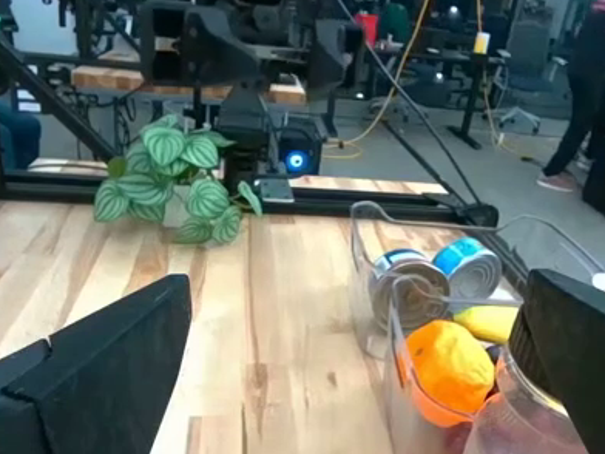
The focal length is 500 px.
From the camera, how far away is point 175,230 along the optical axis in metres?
0.71

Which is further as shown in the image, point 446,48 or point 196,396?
point 446,48

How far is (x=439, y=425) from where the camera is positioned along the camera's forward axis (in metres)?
0.33

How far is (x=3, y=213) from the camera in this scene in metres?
0.72

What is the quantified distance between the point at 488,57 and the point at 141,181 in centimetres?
430.8

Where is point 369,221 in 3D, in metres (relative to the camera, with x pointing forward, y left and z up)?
(0.803, -0.108, 0.009)

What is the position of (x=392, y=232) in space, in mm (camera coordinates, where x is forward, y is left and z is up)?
(776, -141, -8)

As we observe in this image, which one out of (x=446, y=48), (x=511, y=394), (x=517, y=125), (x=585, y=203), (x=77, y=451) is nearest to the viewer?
(x=77, y=451)

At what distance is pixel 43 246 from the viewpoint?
648 mm

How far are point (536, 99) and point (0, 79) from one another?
5.08 meters

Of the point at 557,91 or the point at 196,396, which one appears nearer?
the point at 196,396

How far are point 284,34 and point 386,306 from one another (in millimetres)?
266

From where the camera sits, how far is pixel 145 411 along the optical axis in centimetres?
8.7

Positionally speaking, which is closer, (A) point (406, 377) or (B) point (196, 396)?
(A) point (406, 377)

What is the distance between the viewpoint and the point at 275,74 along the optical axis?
0.42m

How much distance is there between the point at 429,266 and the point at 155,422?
1.518 feet

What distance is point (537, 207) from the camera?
10.398 feet

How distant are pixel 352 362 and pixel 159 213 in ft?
1.07

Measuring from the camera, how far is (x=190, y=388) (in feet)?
1.48

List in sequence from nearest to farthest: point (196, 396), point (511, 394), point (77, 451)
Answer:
point (77, 451) → point (511, 394) → point (196, 396)

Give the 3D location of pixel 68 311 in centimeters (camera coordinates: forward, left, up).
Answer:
(53.1, 24.3, -8.7)

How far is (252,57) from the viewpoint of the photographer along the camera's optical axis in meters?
0.34
